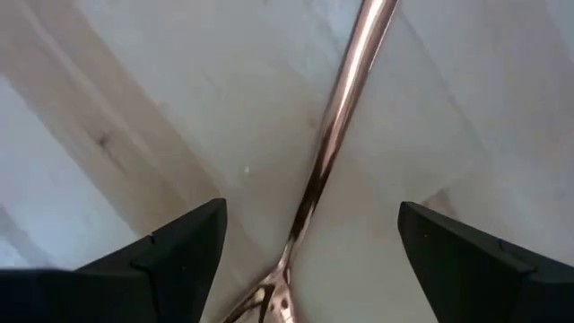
the glossy copper-toned metal fork @ [334, 135] observed depth	11.1 cm
viewer distance to the surface at [331, 80]	10.8 cm
depth at the surface at [374, 73]	10.7 cm
the surface at [543, 23] z-depth	10.5 cm
the surface at [248, 100] camera range	10.9 cm
sensor-to-surface at [545, 95] distance	10.9 cm
